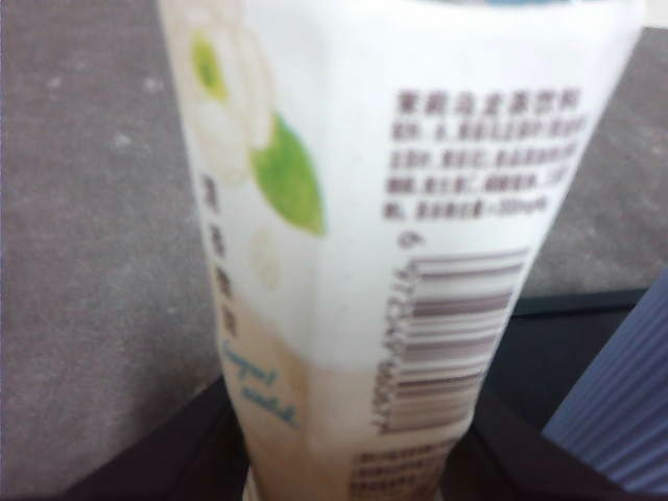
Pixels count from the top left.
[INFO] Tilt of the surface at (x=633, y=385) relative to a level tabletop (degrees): 83 deg
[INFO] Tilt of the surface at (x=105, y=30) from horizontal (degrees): 0 deg
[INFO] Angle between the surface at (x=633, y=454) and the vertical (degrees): 5 deg
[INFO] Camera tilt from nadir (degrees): 44 deg
